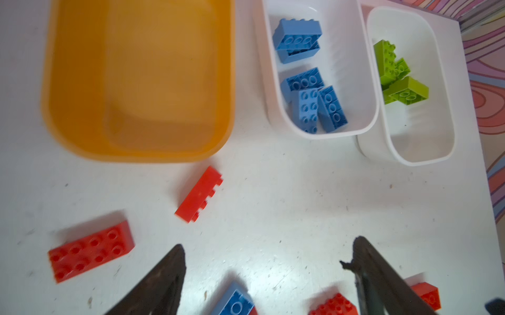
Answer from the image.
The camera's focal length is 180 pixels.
**After rotating the image 360 degrees, does the red lego seen at (81, 255) appear to the left of the blue brick seen at (295, 34)?
[A] no [B] yes**
B

**From which side of the photo should a sideways-moving cover start so that the blue brick seen at (295, 34) stays visible longer than the red lego seen at (81, 255), right or left?
[A] right [B] left**
B

**Swinging the camera left or right: which one points it more at the white container seen at (411, 137)?
[A] left [B] right**
B

